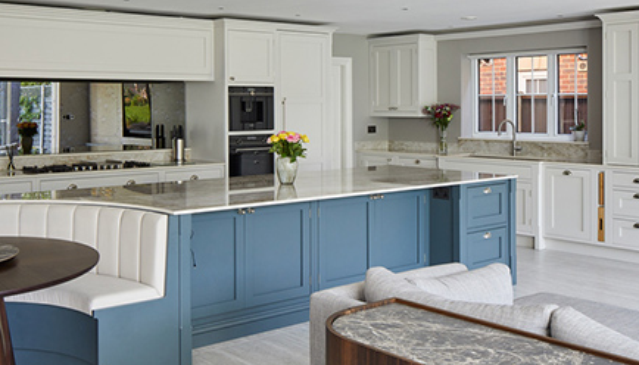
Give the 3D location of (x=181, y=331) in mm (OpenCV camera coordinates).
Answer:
(-714, 776, 3948)

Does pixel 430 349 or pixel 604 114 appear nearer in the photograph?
pixel 430 349

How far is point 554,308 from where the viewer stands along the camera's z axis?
7.89ft

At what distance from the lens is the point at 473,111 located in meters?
9.00

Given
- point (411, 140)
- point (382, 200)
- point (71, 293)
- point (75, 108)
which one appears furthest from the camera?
point (411, 140)

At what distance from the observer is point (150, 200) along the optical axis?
14.1 feet

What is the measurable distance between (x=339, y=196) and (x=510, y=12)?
128 inches

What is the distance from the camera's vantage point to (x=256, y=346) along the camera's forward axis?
442 centimetres

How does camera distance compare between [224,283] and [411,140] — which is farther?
[411,140]

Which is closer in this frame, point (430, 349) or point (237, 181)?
point (430, 349)

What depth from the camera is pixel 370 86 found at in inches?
373

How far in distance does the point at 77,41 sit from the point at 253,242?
283 centimetres

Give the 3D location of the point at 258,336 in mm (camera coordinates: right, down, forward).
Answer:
(-369, 929, 4628)

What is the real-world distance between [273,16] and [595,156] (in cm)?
342

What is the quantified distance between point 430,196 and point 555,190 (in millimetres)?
2250

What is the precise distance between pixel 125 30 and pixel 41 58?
2.68 ft

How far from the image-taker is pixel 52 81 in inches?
265

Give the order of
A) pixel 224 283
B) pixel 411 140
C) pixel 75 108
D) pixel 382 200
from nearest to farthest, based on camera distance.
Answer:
pixel 224 283, pixel 382 200, pixel 75 108, pixel 411 140

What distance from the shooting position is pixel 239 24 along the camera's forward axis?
7287 millimetres

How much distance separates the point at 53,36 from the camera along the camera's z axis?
6212mm

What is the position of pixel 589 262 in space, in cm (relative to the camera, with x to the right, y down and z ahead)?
(240, 72, 713)

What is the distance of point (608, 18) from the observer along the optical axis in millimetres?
7177

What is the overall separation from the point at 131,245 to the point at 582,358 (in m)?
2.53
